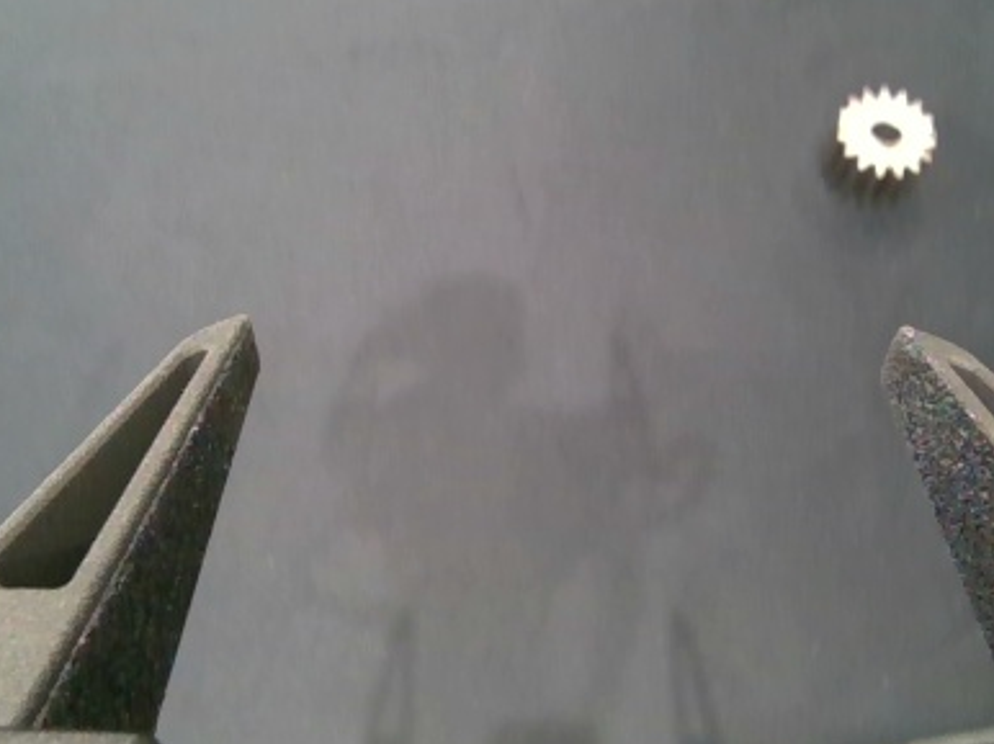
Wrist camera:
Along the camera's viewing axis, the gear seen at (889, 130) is 14 in out.
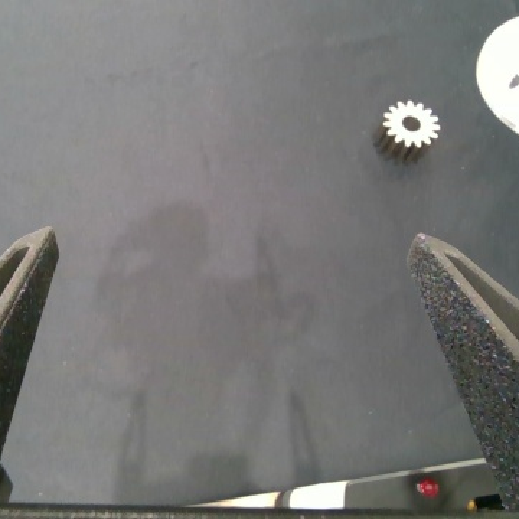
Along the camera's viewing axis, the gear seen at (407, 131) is 14 in out.
